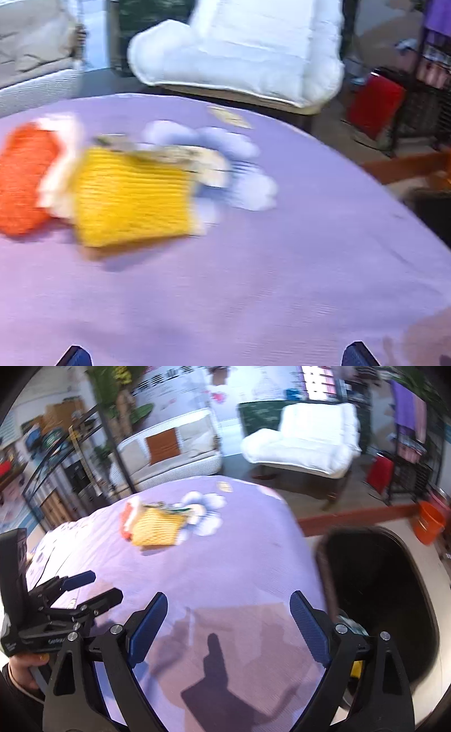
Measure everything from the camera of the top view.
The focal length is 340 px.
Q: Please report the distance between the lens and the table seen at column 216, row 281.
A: ~201 millimeters.
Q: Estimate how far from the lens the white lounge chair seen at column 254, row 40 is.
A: ~1612 millimeters.
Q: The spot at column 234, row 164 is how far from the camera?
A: ~294 millimeters.
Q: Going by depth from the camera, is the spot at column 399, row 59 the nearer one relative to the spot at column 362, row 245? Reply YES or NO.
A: NO.
